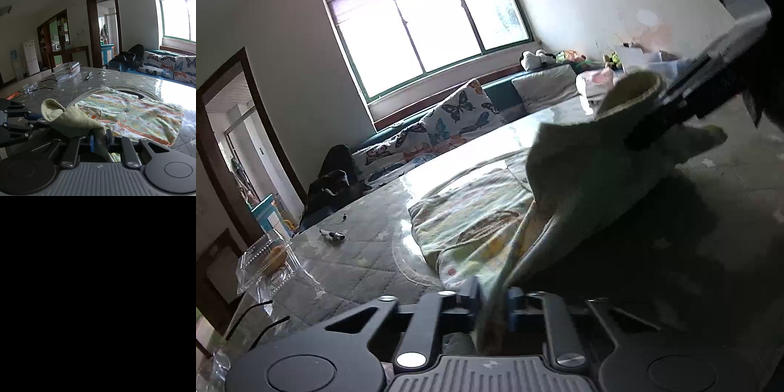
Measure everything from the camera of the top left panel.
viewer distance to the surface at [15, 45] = 11.9 ft
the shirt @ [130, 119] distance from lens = 1.0 ft
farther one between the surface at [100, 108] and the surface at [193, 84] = The surface at [193, 84]
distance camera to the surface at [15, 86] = 11.7 ft
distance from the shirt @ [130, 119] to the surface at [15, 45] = 18.4 ft
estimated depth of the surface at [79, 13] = 8.2 ft
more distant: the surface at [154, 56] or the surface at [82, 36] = The surface at [82, 36]
